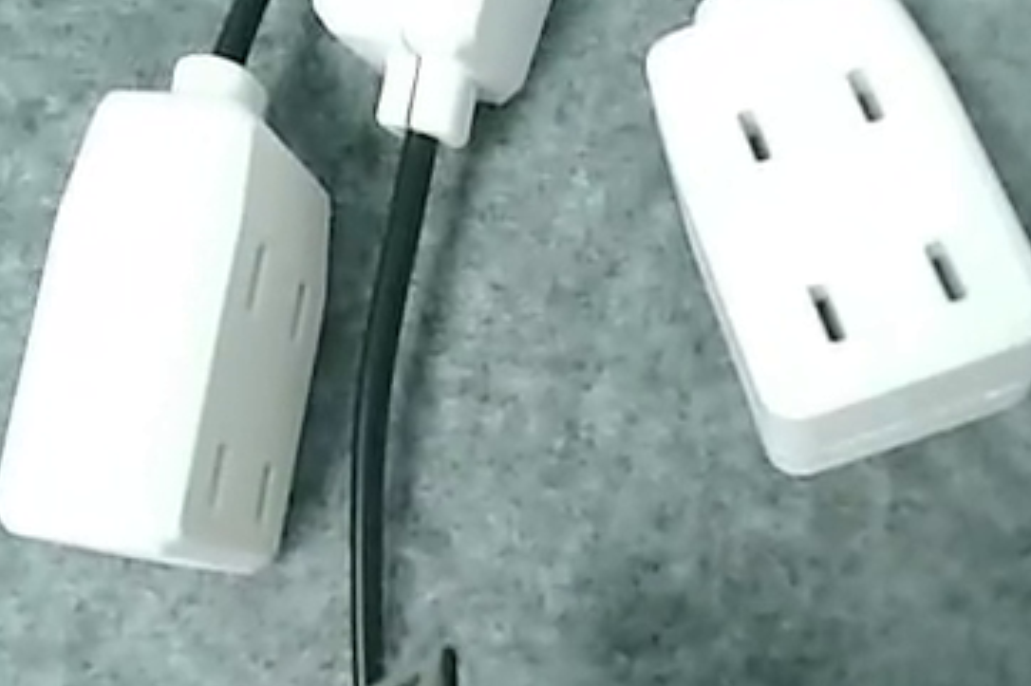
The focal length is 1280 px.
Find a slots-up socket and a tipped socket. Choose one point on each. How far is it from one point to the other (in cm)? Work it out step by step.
Slots-up socket: at (844, 212), depth ≈ 12.8 cm
Tipped socket: at (158, 328), depth ≈ 13.2 cm
Difference across the image ≈ 7.1 cm
Depth difference = 13.2 - 12.8 = 0.4 cm
Straight-line distance = √(difference across the image² + depth difference²) = √(7.1² + 0.4²) = 7.1 cm
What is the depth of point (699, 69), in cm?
13.8
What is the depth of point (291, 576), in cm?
15.7
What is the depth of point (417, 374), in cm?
15.7
